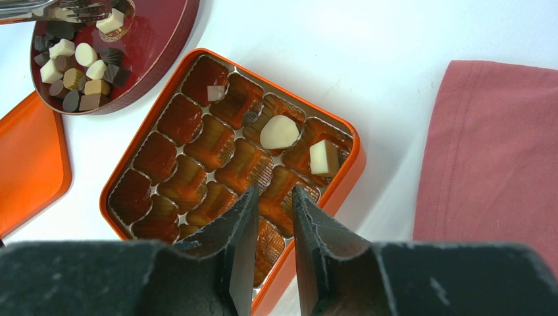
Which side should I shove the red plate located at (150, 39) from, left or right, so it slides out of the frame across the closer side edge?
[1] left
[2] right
[2]
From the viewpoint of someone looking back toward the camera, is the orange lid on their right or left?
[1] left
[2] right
[2]
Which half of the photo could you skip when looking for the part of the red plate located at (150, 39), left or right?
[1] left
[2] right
[2]
